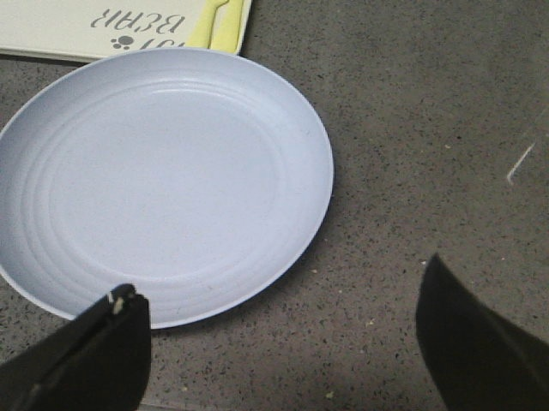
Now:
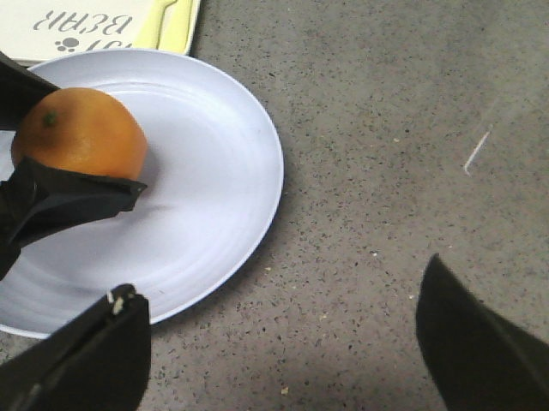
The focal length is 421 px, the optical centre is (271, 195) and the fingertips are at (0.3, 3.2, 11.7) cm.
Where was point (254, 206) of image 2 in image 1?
[302, 207]
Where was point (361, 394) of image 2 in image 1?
[408, 404]
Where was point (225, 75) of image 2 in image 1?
[274, 75]
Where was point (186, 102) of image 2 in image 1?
[236, 101]
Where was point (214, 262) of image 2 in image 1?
[262, 262]
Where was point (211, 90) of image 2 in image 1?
[260, 90]
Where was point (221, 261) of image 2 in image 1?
[269, 261]
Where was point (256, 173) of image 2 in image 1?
[304, 174]
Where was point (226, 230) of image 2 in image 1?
[273, 231]
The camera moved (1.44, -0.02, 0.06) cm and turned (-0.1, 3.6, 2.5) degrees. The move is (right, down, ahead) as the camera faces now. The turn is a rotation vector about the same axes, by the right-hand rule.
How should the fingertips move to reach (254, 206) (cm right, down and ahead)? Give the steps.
Same point in image 1: (302, 207)
Lens distortion: small
Without the rotation = (302, 207) rotated by (0.1, -3.6, -2.5) degrees = (276, 205)
Shift in x = 276 - 254 = 22 px
Pixels from centre = 276 - 271 = 5 px
Depth = (focal length * move right - pixels from centre * move ahead) / shift = (421 * 1.44 - 5 * 0.06) / 22 = (606.24 - 0.3) / 22 = 605.94 / 22 = 27.5 cm
Right of the camera = (x - centre x) * depth / focal length = (254 - 271) * 27.5 / 421 = -1.1 cm
Down from the camera = (y - centre y) * depth / focal length = (206 - 195) * 27.5 / 421 = 0.7 cm
From the fingertips = (right, down, depth) - fingertips = (-1.1, 0.7, 27.5) - (0.3, 3.2, 11.7) = (-1.4, -2.5, 15.8) cm
Between the fingers? no
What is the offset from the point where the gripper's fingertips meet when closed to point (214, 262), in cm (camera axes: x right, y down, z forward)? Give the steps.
Same point in image 1: (262, 262)
Lens distortion: small
Without the rotation = (262, 262) rotated by (0.1, -3.6, -2.5) degrees = (238, 262)
Shift in x = 238 - 214 = 24 px
Pixels from centre = 238 - 271 = -33 px
Depth = (focal length * move right - pixels from centre * move ahead) / shift = (421 * 1.44 - (-33) * 0.06) / 24 = (606.24 - (-1.98)) / 24 = 608.22 / 24 = 25.3 cm
Right of the camera = (x - centre x) * depth / focal length = (214 - 271) * 25.3 / 421 = -3.4 cm
Down from the camera = (y - centre y) * depth / focal length = (262 - 195) * 25.3 / 421 = 4.0 cm
From the fingertips = (right, down, depth) - fingertips = (-3.4, 4.0, 25.3) - (0.3, 3.2, 11.7) = (-3.7, 0.8, 13.6) cm
Between the fingers? no
